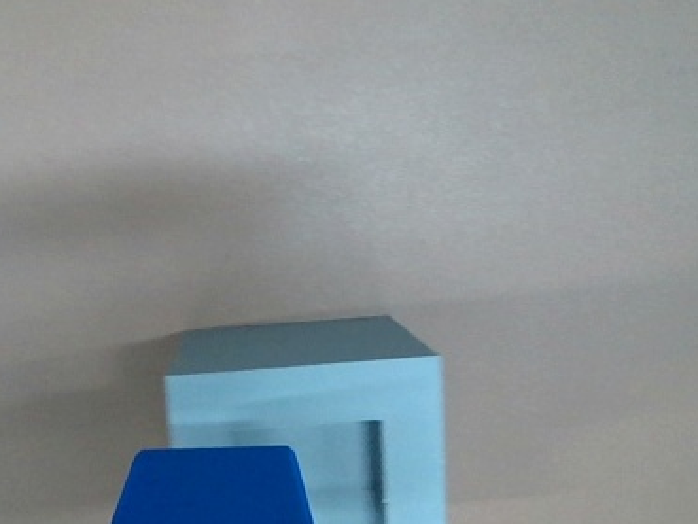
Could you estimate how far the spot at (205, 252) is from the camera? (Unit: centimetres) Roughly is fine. Roughly 30 centimetres.
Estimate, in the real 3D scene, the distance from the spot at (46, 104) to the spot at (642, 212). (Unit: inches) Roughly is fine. approx 10 inches
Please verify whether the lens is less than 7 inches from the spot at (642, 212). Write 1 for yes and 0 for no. 0
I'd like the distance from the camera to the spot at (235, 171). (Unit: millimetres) Estimated at 304 millimetres.
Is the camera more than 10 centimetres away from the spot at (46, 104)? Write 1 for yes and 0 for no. 1
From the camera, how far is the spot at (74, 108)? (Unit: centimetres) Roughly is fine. Estimated at 29 centimetres.
